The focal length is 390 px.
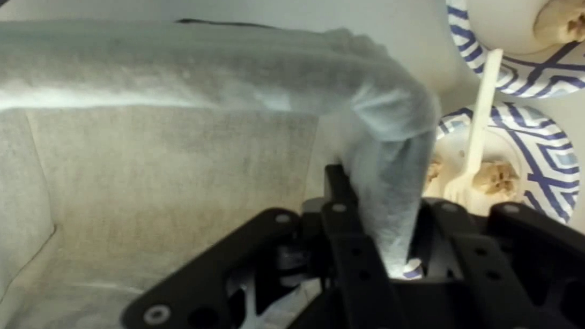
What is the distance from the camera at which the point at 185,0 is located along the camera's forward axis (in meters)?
0.241

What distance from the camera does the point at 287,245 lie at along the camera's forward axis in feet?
0.378

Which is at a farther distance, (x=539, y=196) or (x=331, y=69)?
(x=539, y=196)

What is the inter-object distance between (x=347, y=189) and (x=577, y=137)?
0.263 metres

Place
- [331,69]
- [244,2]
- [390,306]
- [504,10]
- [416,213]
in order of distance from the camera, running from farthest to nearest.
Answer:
[504,10] > [244,2] > [416,213] > [331,69] > [390,306]

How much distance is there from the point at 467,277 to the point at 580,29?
25.2cm

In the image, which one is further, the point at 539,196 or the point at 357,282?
the point at 539,196

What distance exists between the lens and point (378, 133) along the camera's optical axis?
0.114 meters

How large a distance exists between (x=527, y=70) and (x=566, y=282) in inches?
8.02

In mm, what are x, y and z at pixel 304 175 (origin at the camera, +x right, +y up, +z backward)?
(6, -6, -202)

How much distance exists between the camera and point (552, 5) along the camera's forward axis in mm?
265

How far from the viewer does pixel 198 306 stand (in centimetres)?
8.7

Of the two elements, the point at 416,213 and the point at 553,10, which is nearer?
the point at 416,213

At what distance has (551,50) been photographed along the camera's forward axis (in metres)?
0.276

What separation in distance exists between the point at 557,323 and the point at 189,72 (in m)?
0.094

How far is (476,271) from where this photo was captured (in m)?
0.092

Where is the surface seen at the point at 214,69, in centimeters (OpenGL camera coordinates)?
(-2.0, 2.4, -9.7)

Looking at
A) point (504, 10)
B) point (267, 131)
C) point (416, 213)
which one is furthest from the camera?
point (504, 10)

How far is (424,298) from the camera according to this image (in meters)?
0.093

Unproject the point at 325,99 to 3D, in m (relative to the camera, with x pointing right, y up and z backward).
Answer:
(0.009, 0.017, -0.103)

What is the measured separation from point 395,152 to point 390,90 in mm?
20

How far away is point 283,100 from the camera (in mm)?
103

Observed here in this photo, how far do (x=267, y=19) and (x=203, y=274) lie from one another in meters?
0.196
